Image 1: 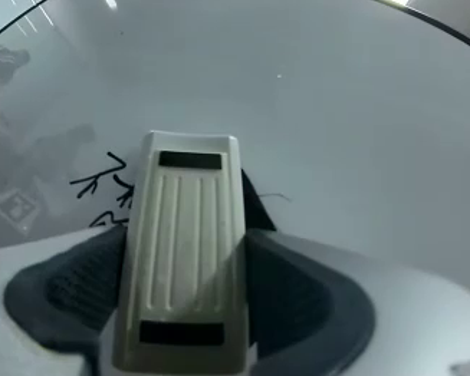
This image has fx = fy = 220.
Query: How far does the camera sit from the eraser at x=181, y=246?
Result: 9.3 cm
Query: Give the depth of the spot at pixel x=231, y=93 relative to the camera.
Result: 16.8 cm
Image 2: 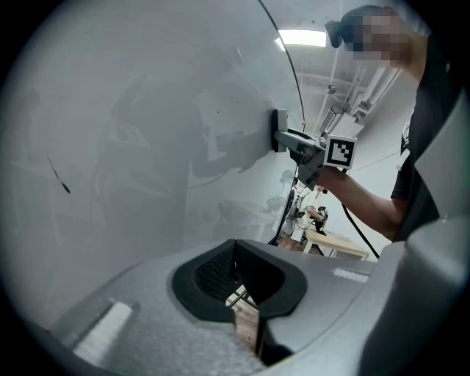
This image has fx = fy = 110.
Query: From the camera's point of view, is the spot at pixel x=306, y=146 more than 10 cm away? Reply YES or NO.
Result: YES
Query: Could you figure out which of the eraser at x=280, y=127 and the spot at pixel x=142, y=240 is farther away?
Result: the eraser at x=280, y=127
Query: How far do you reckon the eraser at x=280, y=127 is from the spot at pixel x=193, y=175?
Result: 23.8 cm
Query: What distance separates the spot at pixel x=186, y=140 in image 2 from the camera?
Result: 11.6 cm
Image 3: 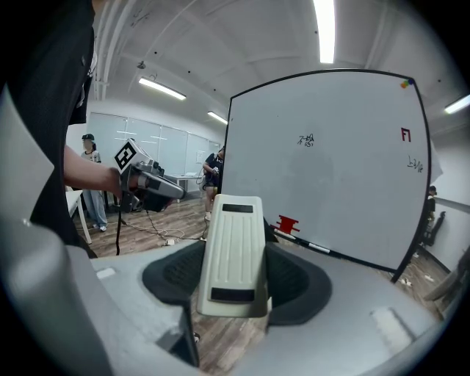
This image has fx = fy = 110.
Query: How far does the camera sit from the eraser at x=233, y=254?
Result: 8.4 cm
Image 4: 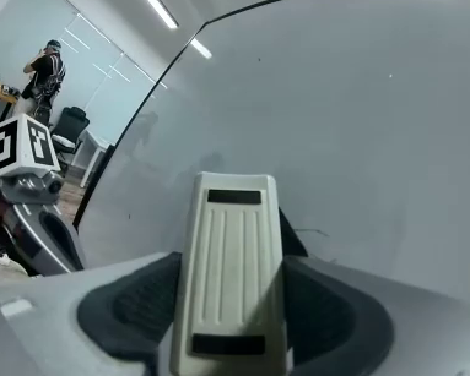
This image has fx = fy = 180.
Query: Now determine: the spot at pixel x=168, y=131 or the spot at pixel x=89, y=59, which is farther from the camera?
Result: the spot at pixel x=89, y=59
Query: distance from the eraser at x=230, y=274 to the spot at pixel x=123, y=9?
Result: 468.6 cm
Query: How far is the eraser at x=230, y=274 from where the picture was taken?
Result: 8.8 cm
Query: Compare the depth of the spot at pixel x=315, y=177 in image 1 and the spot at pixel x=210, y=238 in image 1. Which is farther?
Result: the spot at pixel x=315, y=177 in image 1
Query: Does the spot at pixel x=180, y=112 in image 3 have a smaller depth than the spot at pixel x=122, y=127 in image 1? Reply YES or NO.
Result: NO
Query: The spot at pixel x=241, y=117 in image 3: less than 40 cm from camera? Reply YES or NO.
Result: NO
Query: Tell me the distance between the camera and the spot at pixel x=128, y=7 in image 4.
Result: 234.3 cm
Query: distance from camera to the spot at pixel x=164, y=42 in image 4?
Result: 319.7 cm
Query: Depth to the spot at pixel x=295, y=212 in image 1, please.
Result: 14.1 cm
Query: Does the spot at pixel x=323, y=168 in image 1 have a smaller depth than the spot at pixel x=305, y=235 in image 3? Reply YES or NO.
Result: YES
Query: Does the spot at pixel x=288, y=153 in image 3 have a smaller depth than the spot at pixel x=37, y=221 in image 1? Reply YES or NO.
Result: NO
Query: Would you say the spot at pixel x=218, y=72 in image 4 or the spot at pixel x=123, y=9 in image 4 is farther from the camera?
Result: the spot at pixel x=123, y=9 in image 4
